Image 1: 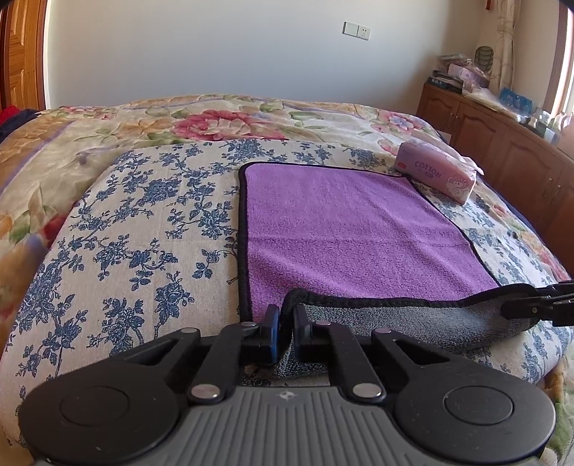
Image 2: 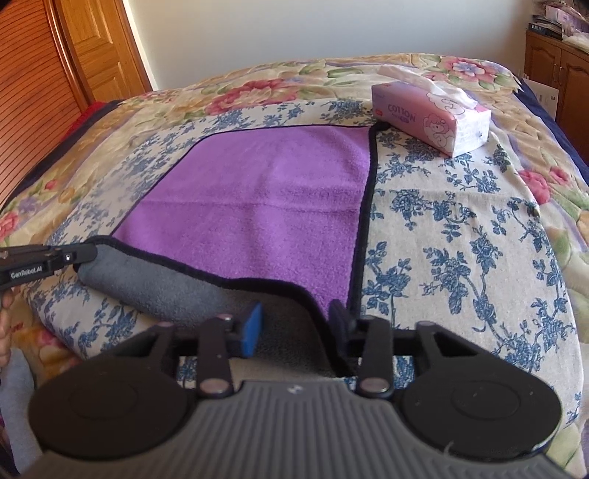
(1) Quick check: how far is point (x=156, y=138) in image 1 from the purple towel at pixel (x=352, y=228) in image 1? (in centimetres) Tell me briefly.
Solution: approx 44.6cm
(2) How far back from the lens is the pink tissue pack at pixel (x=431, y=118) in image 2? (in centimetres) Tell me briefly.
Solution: Maybe 27.1cm.
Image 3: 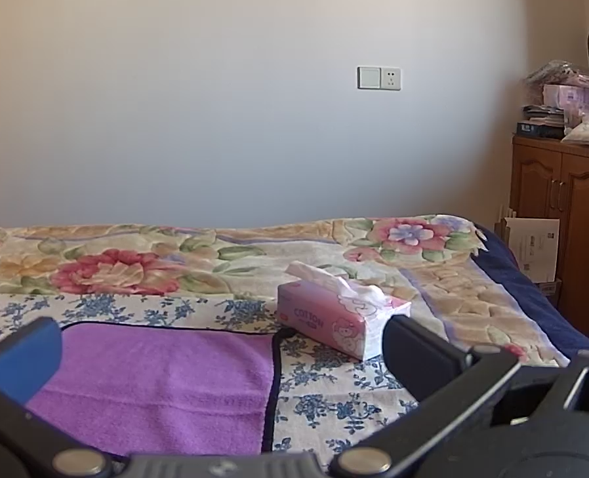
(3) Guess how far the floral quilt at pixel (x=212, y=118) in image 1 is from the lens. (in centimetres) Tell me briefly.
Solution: 63.9cm.
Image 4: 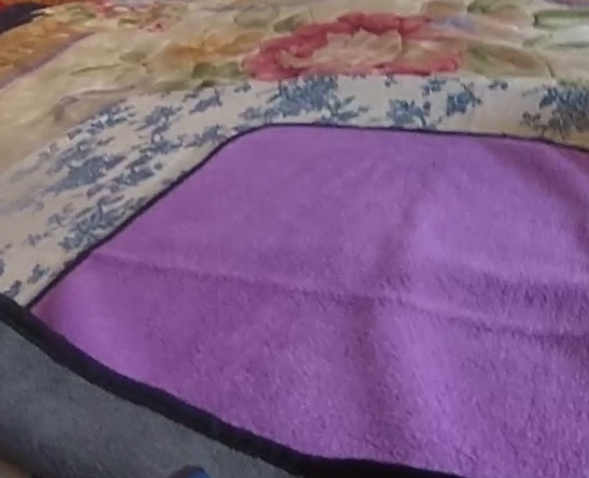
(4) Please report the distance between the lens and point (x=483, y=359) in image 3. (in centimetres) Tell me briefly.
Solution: Point (x=483, y=359) in image 3 sits about 9.0cm away.
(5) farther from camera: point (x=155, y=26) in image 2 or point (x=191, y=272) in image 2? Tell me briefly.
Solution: That's point (x=155, y=26) in image 2.
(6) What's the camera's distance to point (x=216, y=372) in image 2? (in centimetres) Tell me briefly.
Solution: Point (x=216, y=372) in image 2 sits about 6.2cm away.
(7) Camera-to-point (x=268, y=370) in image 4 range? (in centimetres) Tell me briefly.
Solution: 25.5cm from the camera.
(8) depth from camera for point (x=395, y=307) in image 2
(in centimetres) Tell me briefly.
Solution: About 17.1cm from the camera.
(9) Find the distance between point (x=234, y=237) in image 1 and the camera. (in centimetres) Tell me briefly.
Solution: Depth: 25.4cm.
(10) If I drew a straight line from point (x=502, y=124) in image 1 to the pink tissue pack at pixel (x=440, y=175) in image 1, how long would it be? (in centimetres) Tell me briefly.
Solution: Around 108.8cm, point to point.
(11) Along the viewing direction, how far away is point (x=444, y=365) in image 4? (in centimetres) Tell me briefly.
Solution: About 23.9cm.
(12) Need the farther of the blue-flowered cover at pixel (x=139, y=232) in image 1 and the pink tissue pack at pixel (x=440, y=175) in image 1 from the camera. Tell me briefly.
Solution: The pink tissue pack, I'd say.
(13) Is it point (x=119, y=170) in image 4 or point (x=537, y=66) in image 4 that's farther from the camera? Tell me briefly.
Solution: Point (x=537, y=66) in image 4 is the more distant one.
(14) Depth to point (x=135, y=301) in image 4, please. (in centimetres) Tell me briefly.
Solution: 31.3cm, roughly.
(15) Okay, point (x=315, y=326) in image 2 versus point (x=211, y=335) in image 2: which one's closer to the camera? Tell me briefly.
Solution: Looks like point (x=211, y=335) in image 2.
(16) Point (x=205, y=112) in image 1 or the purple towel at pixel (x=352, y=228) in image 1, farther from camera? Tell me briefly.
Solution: Point (x=205, y=112) in image 1 is farther.
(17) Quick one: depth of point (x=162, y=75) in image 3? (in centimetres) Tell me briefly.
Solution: I'd say 172.8cm.
